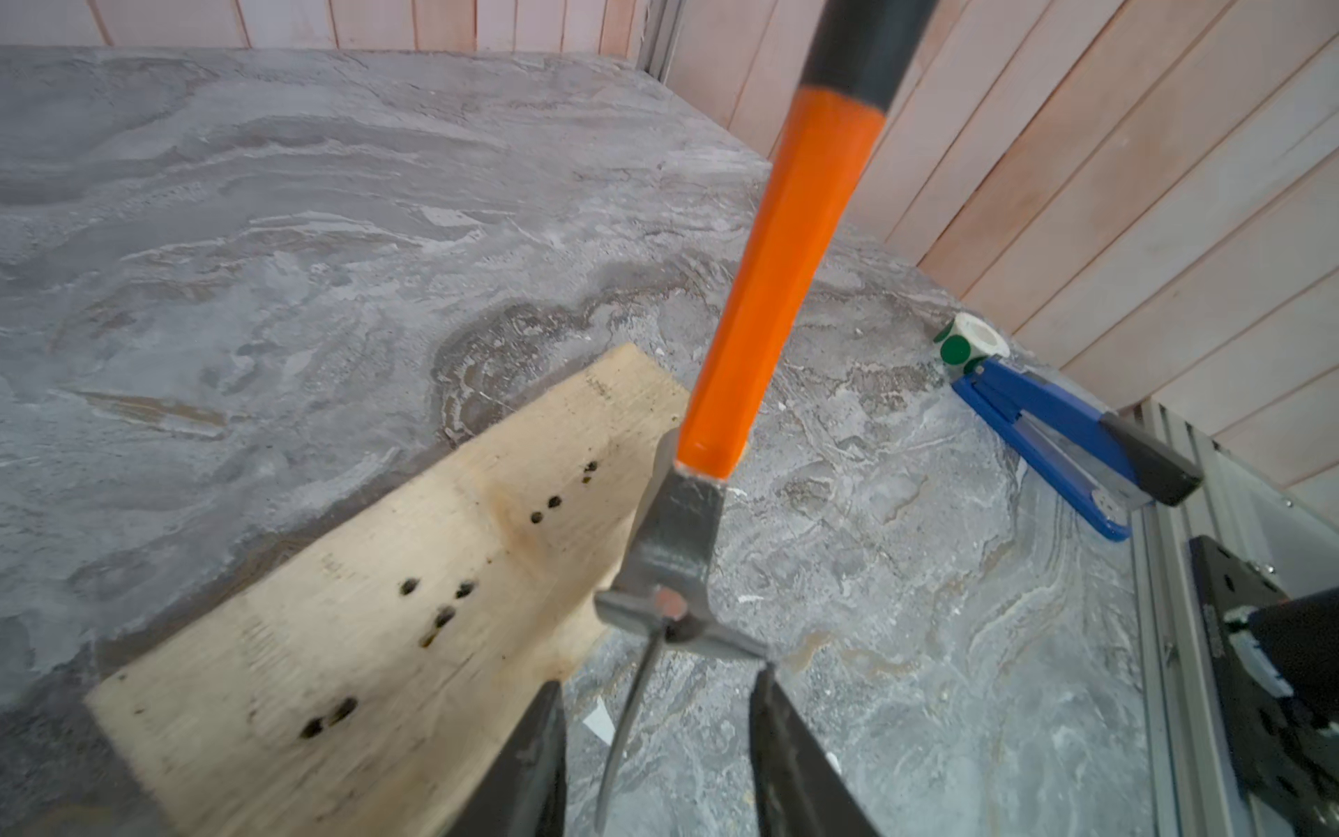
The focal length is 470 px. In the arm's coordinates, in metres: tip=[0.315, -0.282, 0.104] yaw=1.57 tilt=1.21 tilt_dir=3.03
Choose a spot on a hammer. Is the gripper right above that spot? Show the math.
Hammer: pixel (768, 291)
Where the gripper would land: (582, 764)
Error right in the picture ≈ 0.005 m
Error up in the picture ≈ 0.052 m
Picture right, in the arm's axes = (cos(yaw), sin(yaw)) = (cos(1.57), sin(1.57)) = (0.001, 1.000)
Picture up, in the arm's axes = (-sin(yaw), cos(yaw)) = (-1.000, 0.001)
Move = error right × picture right + error up × picture up = 0.005 × (0.001, 1.000) + 0.052 × (-1.000, 0.001) = (-0.052, 0.005) m
Goal = tip + move = (0.315, -0.282) + (-0.052, 0.005) = (0.263, -0.277) m
Distance to move = √((-0.052)² + 0.005²) = 0.052 m
Lined up (within 0.02 m)? 0.052 ≥ 0.02, so no
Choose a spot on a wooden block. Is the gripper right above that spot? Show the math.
Wooden block: pixel (362, 652)
Where the gripper would land: (582, 764)
Error right in the picture ≈ -0.067 m
Error up in the picture ≈ 0.016 m
Picture right, in the arm's axes = (cos(yaw), sin(yaw)) = (cos(1.57), sin(1.57)) = (0.001, 1.000)
Picture up, in the arm's axes = (-sin(yaw), cos(yaw)) = (-1.000, 0.001)
Move = error right × picture right + error up × picture up = -0.067 × (0.001, 1.000) + 0.016 × (-1.000, 0.001) = (-0.016, -0.067) m
Goal = tip + move = (0.315, -0.282) + (-0.016, -0.067) = (0.299, -0.349) m
Distance to move = √((-0.016)² + (-0.067)²) = 0.069 m
Lined up (within 0.02 m)? 0.069 ≥ 0.02, so no
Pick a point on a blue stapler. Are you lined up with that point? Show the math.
Blue stapler: pixel (1066, 442)
Where the gripper would land: (582, 764)
Error right in the picture ≈ 0.340 m
Error up in the picture ≈ 0.198 m
Picture right, in the arm's axes = (cos(yaw), sin(yaw)) = (cos(1.57), sin(1.57)) = (0.001, 1.000)
Picture up, in the arm's axes = (-sin(yaw), cos(yaw)) = (-1.000, 0.001)
Move = error right × picture right + error up × picture up = 0.340 × (0.001, 1.000) + 0.198 × (-1.000, 0.001) = (-0.198, 0.340) m
Goal = tip + move = (0.315, -0.282) + (-0.198, 0.340) = (0.117, 0.058) m
Distance to move = √((-0.198)² + 0.340²) = 0.393 m
Lined up (within 0.02 m)? 0.393 ≥ 0.02, so no
